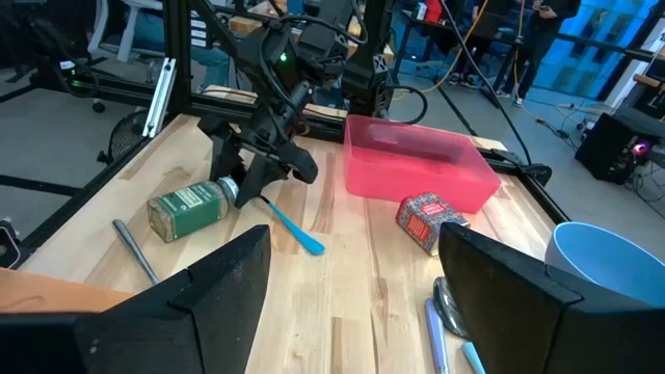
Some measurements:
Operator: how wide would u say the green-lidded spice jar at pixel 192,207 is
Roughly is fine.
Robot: 0.05 meters
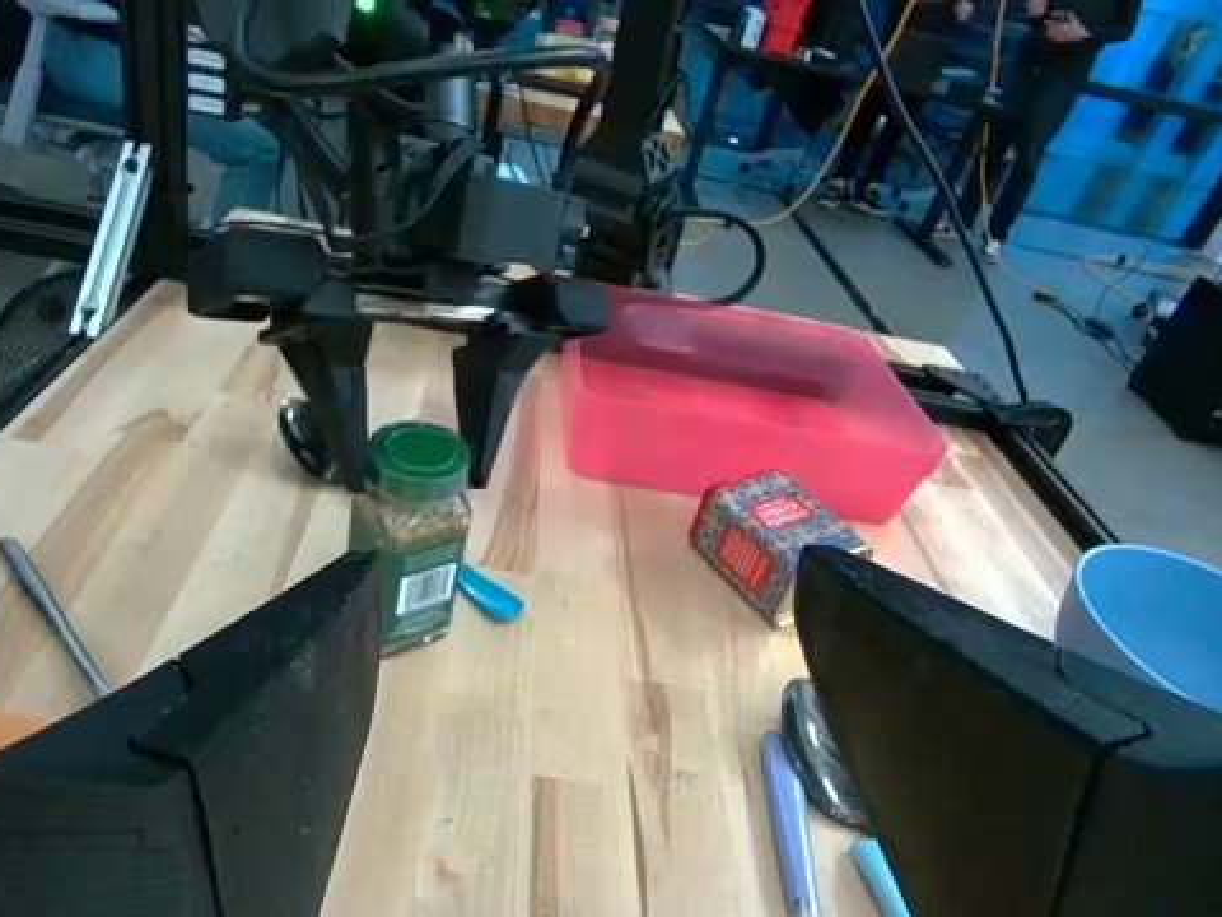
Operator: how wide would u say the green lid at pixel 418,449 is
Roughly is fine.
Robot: 0.04 meters
